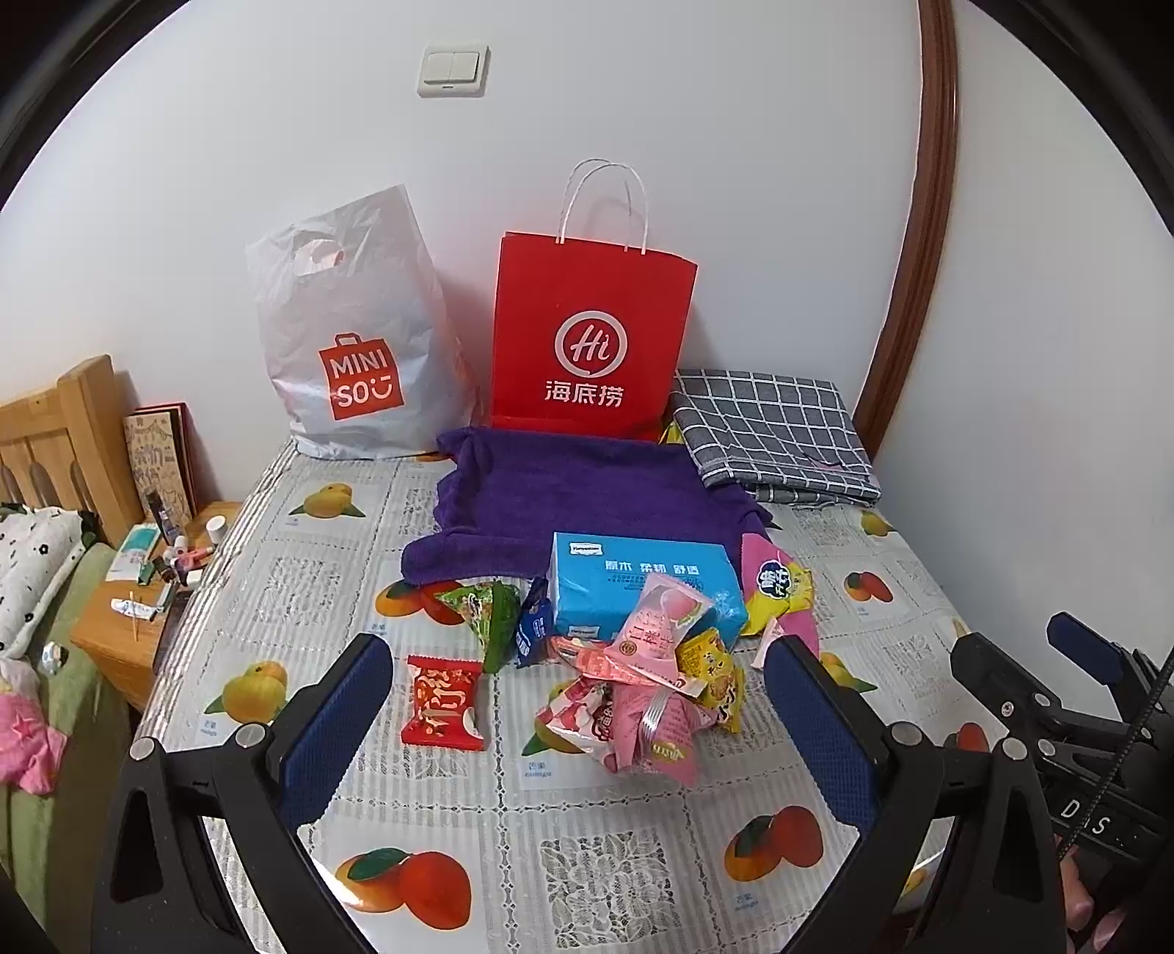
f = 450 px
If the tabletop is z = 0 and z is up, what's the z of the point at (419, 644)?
0 mm.

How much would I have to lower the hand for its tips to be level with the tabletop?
195 mm.

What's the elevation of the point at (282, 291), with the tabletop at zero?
224 mm.

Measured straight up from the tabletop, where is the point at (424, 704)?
21 mm.

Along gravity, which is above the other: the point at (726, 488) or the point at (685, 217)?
The point at (685, 217).

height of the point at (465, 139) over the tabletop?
406 mm.

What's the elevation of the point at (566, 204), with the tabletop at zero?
321 mm.

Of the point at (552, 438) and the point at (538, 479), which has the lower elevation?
The point at (538, 479).

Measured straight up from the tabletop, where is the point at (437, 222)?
283 mm.

